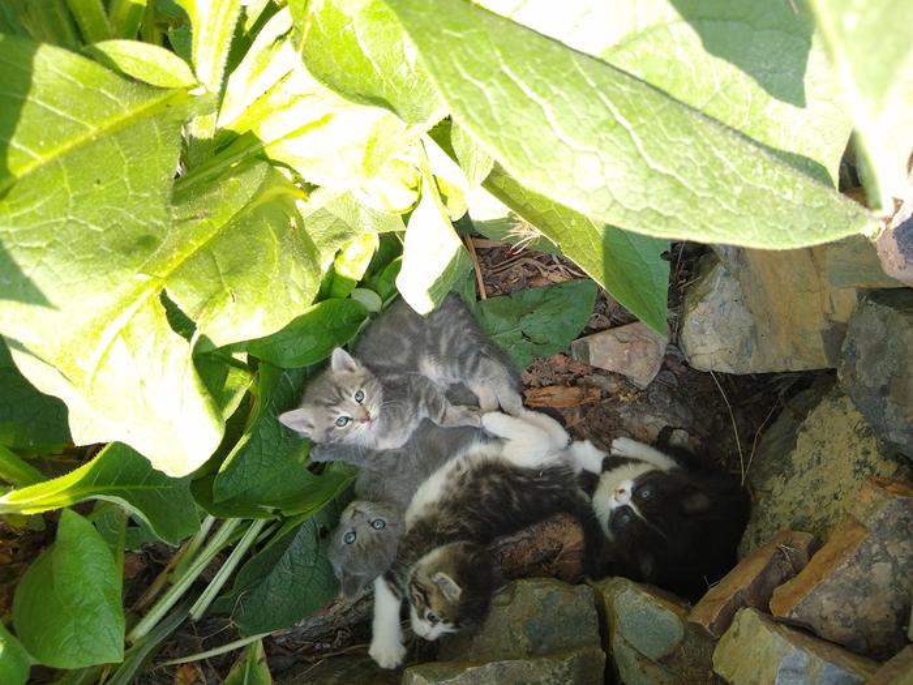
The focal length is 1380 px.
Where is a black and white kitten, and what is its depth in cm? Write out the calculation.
Pixel: (470, 526)
Edges: (371, 654), (558, 424)
Apparent size = √((558 - 371)² + (654 - 424)²) = 296 px
Real size ≈ 26.9 cm
Distance = focal length · real size / apparent size = 1380 · 26.9 / 296 = 125.4 cm
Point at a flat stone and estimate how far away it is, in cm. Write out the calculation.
Pixel: (813, 466)
Edges: (740, 555), (857, 411)
Apparent size = √((857 - 740)² + (555 - 411)²) = 186 px
Real size ≈ 15.4 cm
Distance = focal length · real size / apparent size = 1380 · 15.4 / 186 = 114.3 cm
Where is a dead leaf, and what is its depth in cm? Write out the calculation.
Pixel: (561, 395)
Edges: (526, 397), (601, 395)
Apparent size = √((601 - 526)² + (397 - 395)²) = 75 px
Real size ≈ 7.0 cm
Distance = focal length · real size / apparent size = 1380 · 7.0 / 75 = 128.8 cm
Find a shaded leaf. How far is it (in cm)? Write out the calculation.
Pixel: (596, 249)
Edges: (489, 174), (665, 298)
Apparent size = √((665 - 489)² + (298 - 174)²) = 215 px
Real size ≈ 15.1 cm
Distance = focal length · real size / apparent size = 1380 · 15.1 / 215 = 96.9 cm
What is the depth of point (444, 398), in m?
1.266
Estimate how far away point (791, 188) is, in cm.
72.2
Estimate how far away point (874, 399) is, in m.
1.065
